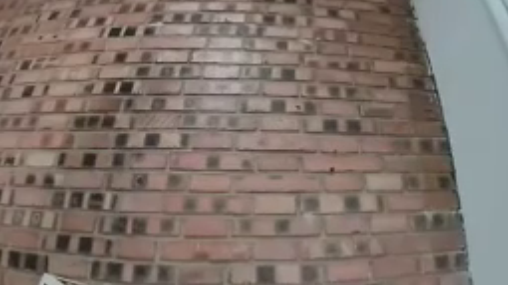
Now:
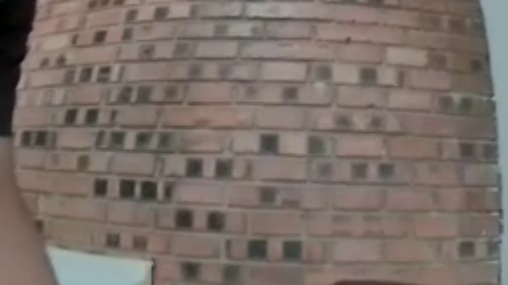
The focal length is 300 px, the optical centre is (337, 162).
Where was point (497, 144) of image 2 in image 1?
[466, 253]
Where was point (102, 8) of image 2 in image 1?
[91, 128]
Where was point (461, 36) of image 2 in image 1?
[430, 155]
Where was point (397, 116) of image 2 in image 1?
[379, 239]
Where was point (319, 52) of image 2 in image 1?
[307, 184]
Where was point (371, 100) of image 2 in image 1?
[356, 227]
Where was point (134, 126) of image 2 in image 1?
[132, 256]
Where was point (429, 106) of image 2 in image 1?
[405, 226]
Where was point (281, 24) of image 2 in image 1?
[270, 156]
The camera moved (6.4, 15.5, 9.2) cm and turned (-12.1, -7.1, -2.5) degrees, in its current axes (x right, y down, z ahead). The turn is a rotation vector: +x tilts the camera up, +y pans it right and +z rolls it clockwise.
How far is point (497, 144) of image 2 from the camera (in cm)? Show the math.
Match in image 1: (466, 253)
Lens distortion: too large to triangulate
Depth by eye ≈ 71.3 cm
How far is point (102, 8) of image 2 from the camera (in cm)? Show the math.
Match in image 1: (91, 128)
Lens distortion: too large to triangulate
Depth by eye ≈ 69.7 cm
